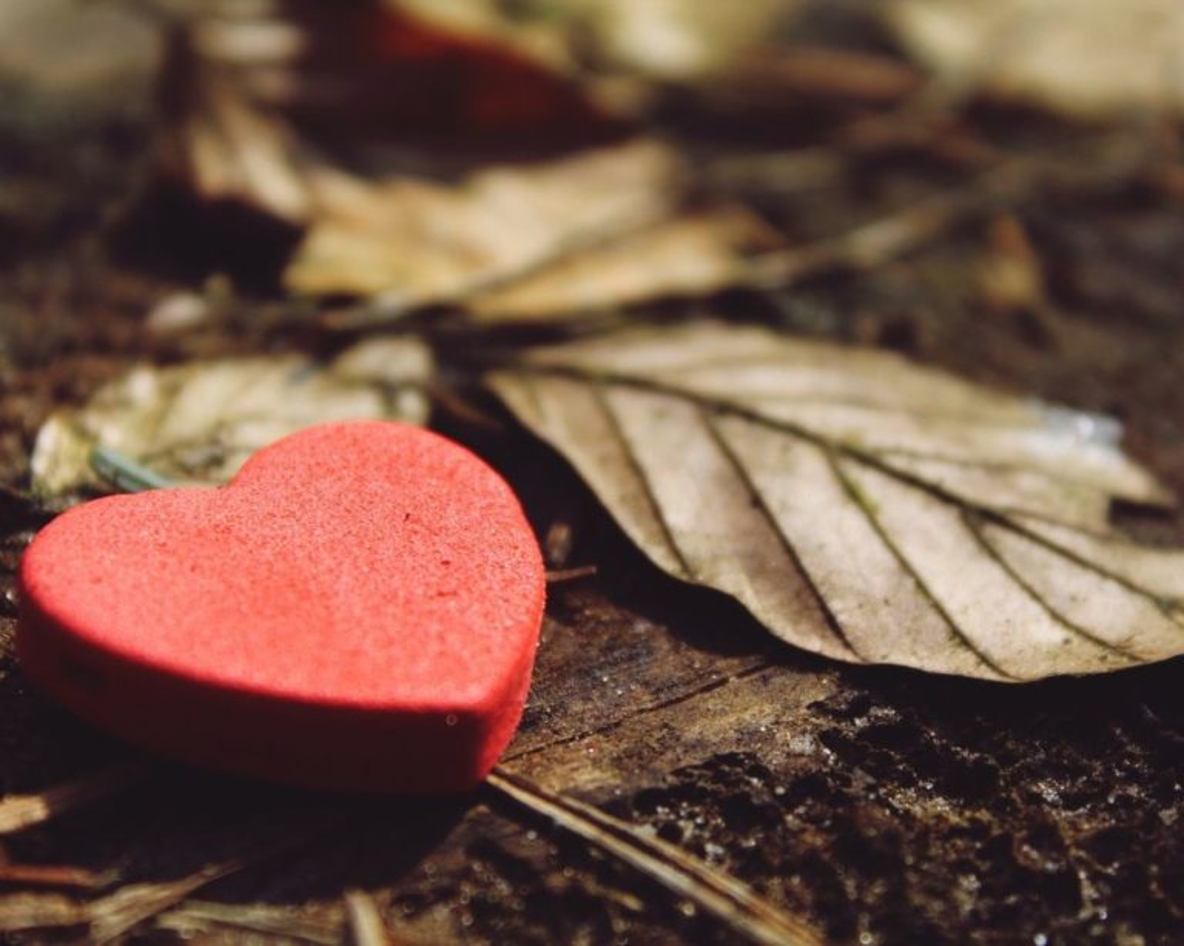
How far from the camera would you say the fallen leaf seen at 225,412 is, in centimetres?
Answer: approximately 16.2 cm
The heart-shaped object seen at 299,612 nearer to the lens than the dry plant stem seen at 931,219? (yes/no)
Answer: yes
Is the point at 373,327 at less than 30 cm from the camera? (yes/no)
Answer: yes
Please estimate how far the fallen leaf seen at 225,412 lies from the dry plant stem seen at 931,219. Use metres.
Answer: approximately 0.090 m
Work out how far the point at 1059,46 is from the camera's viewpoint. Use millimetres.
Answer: approximately 271 mm
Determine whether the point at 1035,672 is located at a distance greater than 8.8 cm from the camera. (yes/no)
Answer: yes
